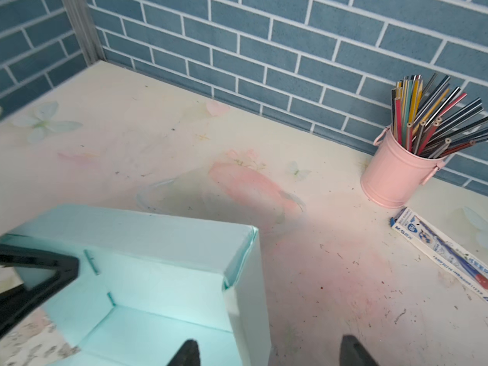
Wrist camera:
Sweeping sideways from the photo's centre, which direction gets you to the pink cup before you hit the edge, left or right?
right

In a list sorted by decreasing x-coordinate, would an object exactly at the image centre come after or before the pink cup?
after

If the left and right halves of the photo were swapped, would the pen carton at pixel x=451, y=257 end up in the left half?
yes

